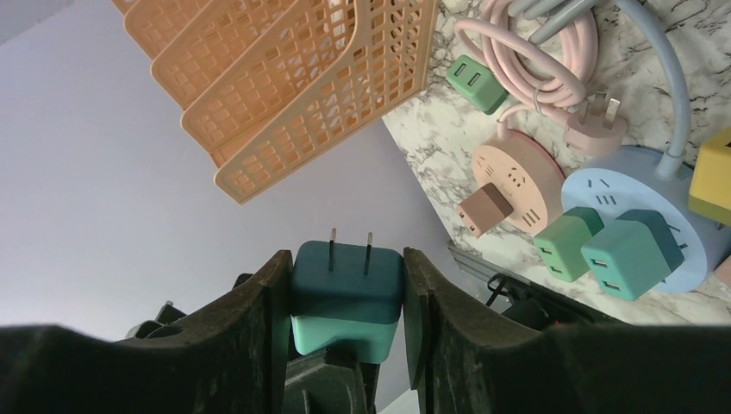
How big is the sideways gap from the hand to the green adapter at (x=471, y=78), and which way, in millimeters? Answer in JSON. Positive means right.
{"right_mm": 96}

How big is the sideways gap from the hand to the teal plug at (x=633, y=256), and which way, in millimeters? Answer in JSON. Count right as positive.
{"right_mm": 169}

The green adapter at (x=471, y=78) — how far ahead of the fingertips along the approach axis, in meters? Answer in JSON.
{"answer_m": 0.205}

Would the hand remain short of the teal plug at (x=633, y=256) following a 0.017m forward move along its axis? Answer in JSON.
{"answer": true}

